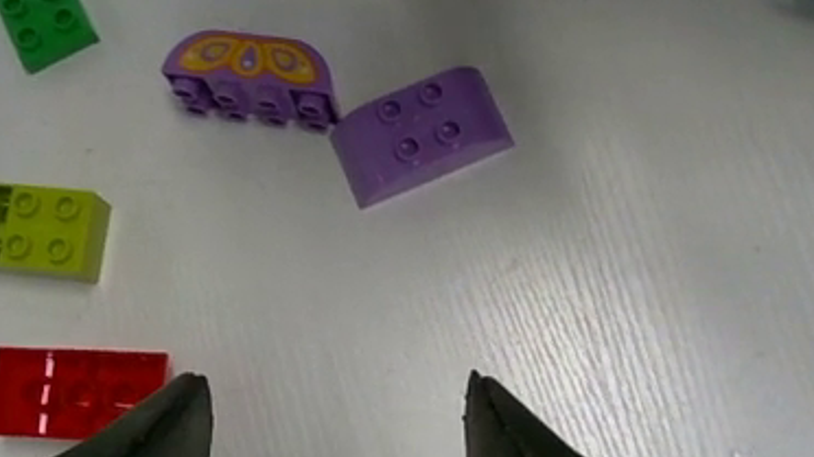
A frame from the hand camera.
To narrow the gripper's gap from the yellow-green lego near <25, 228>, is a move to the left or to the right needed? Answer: Left
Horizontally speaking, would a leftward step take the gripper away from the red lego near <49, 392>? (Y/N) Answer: N
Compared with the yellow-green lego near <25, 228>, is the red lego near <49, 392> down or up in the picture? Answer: Down
